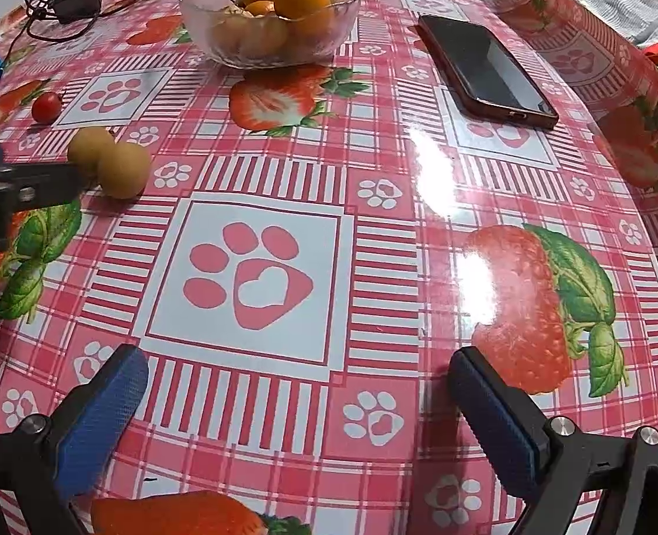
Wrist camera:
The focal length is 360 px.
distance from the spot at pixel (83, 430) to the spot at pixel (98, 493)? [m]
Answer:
0.042m
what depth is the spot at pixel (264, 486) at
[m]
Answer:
0.092m
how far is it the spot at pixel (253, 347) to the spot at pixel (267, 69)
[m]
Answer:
0.181m
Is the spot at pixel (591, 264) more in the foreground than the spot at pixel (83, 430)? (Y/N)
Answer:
N
